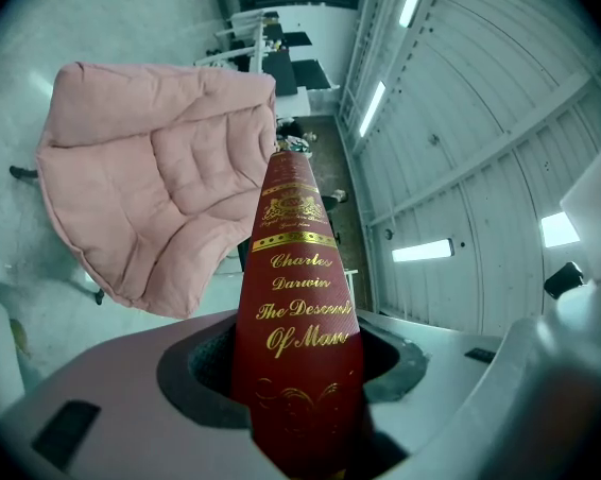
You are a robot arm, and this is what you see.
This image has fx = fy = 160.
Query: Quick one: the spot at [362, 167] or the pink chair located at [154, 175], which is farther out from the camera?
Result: the spot at [362, 167]
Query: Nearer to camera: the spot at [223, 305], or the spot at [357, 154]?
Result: the spot at [223, 305]
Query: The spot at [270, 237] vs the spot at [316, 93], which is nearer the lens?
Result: the spot at [270, 237]
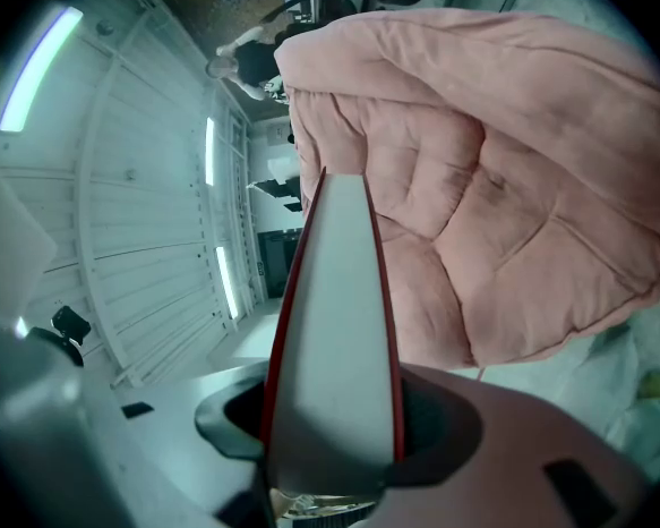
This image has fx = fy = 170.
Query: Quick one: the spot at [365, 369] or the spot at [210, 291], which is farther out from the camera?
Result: the spot at [210, 291]
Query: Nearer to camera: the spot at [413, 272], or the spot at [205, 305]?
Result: the spot at [413, 272]
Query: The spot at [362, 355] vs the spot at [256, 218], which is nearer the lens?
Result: the spot at [362, 355]
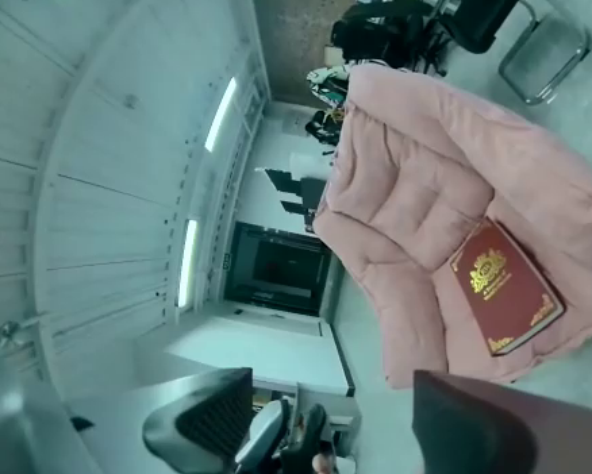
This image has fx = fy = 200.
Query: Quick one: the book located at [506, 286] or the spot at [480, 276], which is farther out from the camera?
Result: the spot at [480, 276]
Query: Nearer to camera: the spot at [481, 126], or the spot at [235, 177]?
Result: the spot at [481, 126]
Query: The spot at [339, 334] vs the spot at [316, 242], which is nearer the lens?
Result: the spot at [339, 334]
